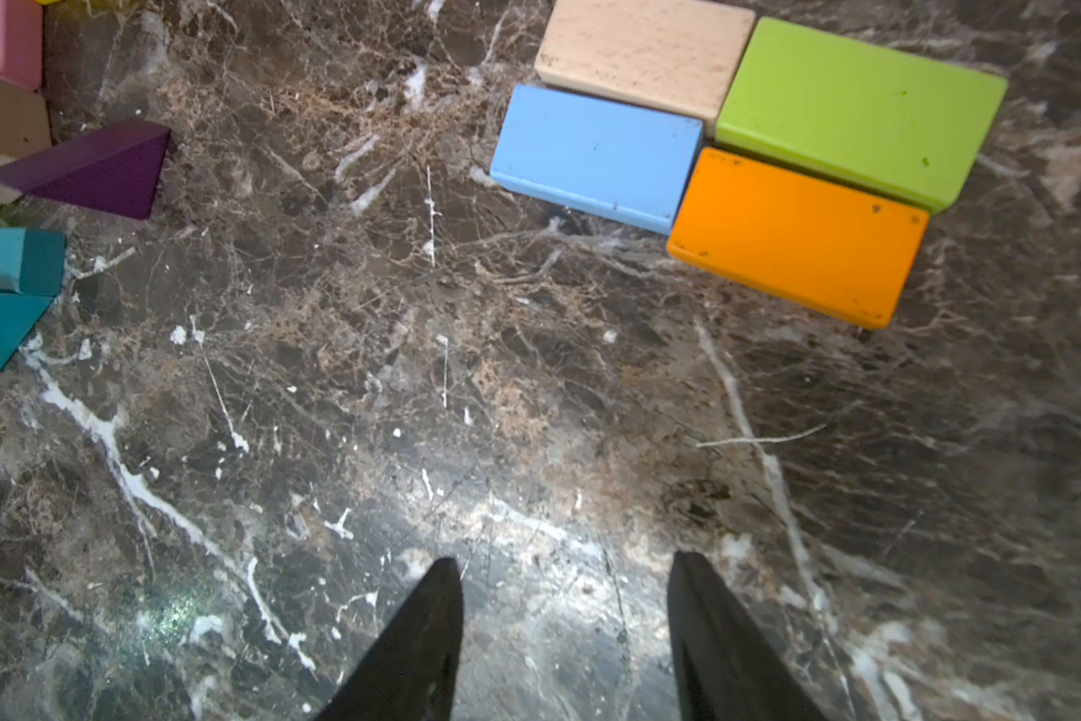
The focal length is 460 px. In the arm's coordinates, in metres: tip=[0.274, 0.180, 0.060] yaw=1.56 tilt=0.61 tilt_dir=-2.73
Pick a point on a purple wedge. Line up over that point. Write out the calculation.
Purple wedge: pixel (92, 166)
Going straight down, the gripper lands at: (615, 505)
Offset right in the picture: about -0.214 m
Offset up in the picture: about 0.116 m
Picture right, in the arm's axes = (cos(yaw), sin(yaw)) = (cos(1.56), sin(1.56)) = (0.011, 1.000)
Picture up, in the arm's axes = (-sin(yaw), cos(yaw)) = (-1.000, 0.011)
Move = offset right * picture right + offset up * picture up = -0.214 * (0.011, 1.000) + 0.116 * (-1.000, 0.011) = (-0.118, -0.213) m
Target = tip + move = (0.274, 0.180) + (-0.118, -0.213) = (0.156, -0.033) m
Length of the move = sqrt((-0.118)^2 + (-0.213)^2) = 0.244 m
Already lined up (within 0.02 m)? 0.244 >= 0.02, so no
